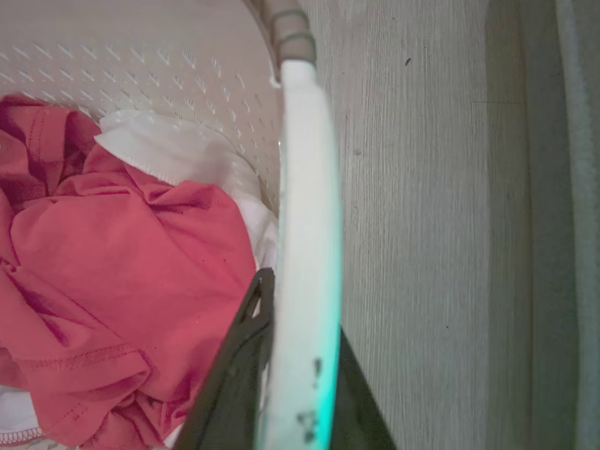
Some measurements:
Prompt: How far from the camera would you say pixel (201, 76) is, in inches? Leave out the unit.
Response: 5.8

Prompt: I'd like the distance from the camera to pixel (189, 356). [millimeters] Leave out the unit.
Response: 153

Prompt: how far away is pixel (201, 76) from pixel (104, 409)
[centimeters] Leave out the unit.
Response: 17.0

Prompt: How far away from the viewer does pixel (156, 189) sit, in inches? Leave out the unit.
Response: 6.9

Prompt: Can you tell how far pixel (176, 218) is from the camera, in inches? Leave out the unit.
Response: 6.7

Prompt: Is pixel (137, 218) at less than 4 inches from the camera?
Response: no

